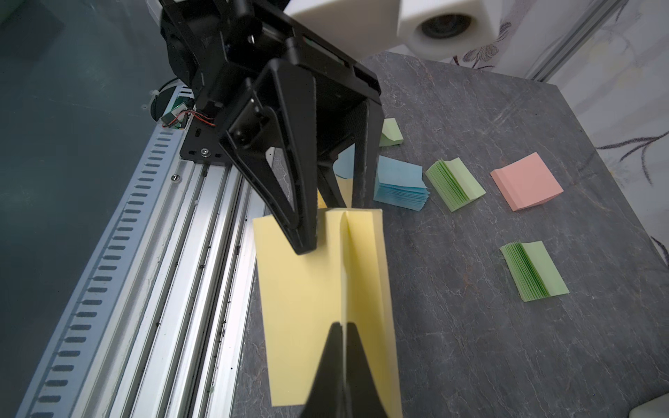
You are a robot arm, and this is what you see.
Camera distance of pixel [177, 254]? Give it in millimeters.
Somewhere near 293 mm.

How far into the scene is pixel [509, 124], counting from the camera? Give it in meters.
The depth is 0.529 m.

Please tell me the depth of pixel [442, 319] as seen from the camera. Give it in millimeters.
Roughly 309 mm from the viewpoint.

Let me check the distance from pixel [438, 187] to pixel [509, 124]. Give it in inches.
11.3 in or so.

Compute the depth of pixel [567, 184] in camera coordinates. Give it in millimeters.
Somewhere near 469 mm.

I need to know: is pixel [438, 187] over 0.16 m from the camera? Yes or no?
Yes

